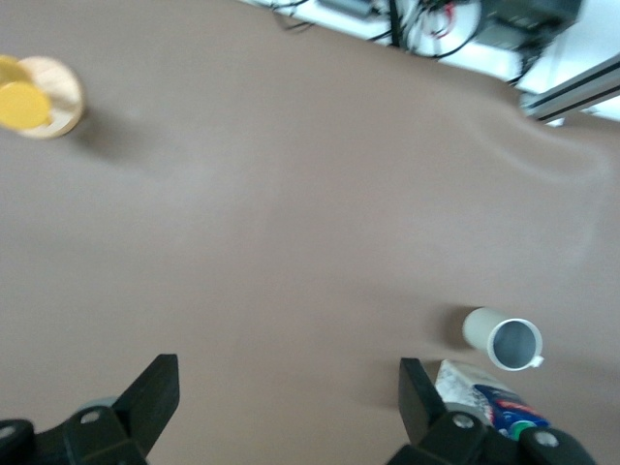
* **the milk near <489, 402> depth:** 532 mm
* **camera-to-cup near <511, 341> distance:** 647 mm
* **direct distance the milk near <489, 402>–the cup near <511, 341>:** 157 mm
* **estimated 3D distance, point <211, 289> to point <277, 195>:** 198 mm
* **point <534, 108> z distance from camera:** 654 mm
* **d(point <316, 418>, point <534, 108>):** 670 mm
